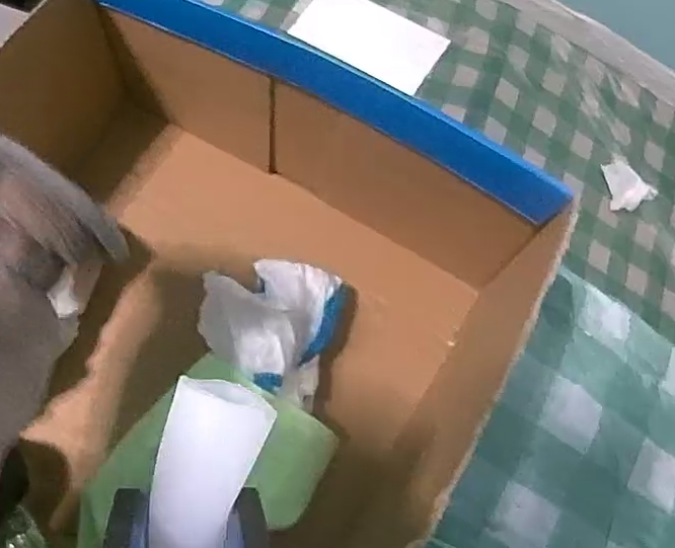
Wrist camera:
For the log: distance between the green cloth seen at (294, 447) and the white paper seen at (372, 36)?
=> Approx. 27.0 in
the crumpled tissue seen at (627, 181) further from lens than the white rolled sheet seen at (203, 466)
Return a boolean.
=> True
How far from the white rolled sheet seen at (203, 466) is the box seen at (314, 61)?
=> Approx. 6.7 in
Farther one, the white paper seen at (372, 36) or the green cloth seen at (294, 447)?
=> The white paper
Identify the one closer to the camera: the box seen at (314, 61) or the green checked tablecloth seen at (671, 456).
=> The box
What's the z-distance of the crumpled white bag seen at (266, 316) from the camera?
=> Approx. 9.9 in
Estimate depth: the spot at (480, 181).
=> Approx. 9.4 in
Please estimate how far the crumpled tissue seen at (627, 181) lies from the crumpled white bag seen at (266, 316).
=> Approx. 26.5 in
